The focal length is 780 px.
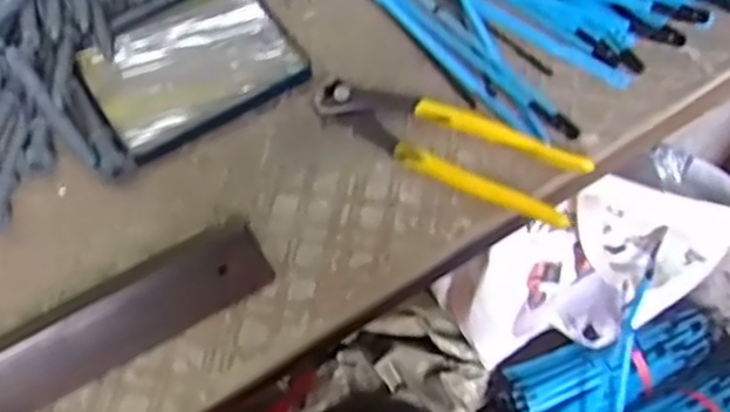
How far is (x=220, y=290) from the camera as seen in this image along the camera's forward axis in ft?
1.365

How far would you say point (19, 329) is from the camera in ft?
1.381

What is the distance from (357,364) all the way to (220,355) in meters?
0.656

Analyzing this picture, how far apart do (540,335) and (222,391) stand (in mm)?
684

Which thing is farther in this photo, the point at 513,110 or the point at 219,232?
the point at 513,110

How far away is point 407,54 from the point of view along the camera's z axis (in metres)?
0.502

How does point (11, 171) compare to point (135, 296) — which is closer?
point (135, 296)

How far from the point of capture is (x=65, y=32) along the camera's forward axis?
486 mm

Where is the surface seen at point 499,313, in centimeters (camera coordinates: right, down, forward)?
(15.3, 12.2, 89.2)

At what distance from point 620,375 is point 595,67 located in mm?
553

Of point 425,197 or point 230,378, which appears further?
point 425,197

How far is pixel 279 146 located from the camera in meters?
0.473

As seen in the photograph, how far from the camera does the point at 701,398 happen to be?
3.155ft

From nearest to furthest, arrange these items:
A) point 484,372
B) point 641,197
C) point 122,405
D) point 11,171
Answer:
1. point 122,405
2. point 11,171
3. point 641,197
4. point 484,372

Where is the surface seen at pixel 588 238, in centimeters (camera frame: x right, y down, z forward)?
(23.4, 3.4, 82.3)

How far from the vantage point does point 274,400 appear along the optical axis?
1052 mm

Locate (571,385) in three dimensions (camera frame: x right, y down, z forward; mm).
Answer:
(250, 217, 955)

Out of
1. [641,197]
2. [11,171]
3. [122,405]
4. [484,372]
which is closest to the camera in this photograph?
[122,405]

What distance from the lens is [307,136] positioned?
0.476 metres

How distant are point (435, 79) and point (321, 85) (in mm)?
73

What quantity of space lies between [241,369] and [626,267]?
0.595 metres

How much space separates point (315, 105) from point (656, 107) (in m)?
0.212

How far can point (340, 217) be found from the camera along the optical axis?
450 mm
